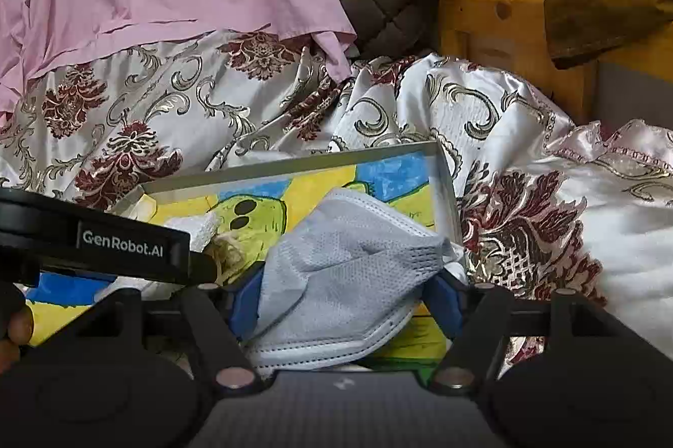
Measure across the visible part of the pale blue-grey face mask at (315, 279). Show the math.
Real span ≈ 5.4 cm
Edge pixels: (270, 248), (395, 335)
Apparent span = √((395 - 270)² + (335 - 248)²) = 152 px
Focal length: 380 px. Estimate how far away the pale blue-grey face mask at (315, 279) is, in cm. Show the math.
Depth = focal length · real span / apparent span = 380 · 5.4 / 152 = 13.5 cm
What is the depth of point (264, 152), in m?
0.465
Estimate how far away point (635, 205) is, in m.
0.160
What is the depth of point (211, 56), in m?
0.535
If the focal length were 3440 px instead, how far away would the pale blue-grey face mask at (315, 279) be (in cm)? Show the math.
Depth = focal length · real span / apparent span = 3440 · 5.4 / 152 = 122.2 cm
